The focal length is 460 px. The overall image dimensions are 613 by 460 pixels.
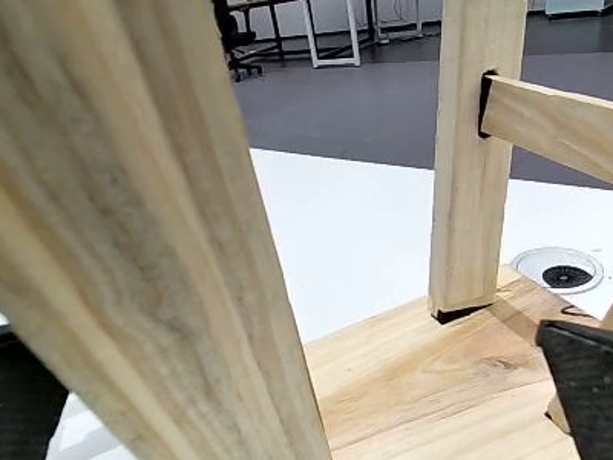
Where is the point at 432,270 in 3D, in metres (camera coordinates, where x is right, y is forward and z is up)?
(0.070, 0.255, -0.023)

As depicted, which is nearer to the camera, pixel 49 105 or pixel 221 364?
pixel 49 105

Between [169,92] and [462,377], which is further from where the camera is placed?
[462,377]

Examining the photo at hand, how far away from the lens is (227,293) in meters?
0.075

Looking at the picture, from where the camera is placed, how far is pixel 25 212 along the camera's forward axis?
0.168 feet

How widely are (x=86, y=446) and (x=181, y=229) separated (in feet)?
0.803

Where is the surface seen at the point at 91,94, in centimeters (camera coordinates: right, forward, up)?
(-2.1, 4.9, 1.3)

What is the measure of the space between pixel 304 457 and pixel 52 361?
74mm

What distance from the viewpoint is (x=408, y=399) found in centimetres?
21.2

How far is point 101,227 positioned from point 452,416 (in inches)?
7.42

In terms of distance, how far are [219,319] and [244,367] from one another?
14mm

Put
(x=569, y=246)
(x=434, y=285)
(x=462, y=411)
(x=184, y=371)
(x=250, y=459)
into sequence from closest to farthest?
(x=184, y=371) < (x=250, y=459) < (x=462, y=411) < (x=434, y=285) < (x=569, y=246)

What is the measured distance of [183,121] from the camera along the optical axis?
0.060m

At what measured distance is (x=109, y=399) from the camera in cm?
6.6

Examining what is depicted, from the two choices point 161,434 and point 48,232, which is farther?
point 161,434

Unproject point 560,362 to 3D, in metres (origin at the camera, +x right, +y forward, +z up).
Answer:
(0.052, 0.091, -0.027)

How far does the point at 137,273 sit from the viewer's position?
2.37 inches

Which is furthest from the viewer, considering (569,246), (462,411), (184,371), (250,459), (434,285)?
(569,246)

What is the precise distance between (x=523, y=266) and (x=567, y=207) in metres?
0.098

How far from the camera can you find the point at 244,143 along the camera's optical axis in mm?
70

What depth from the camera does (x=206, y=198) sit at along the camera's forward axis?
67mm

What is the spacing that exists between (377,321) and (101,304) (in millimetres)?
223

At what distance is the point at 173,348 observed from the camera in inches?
2.69
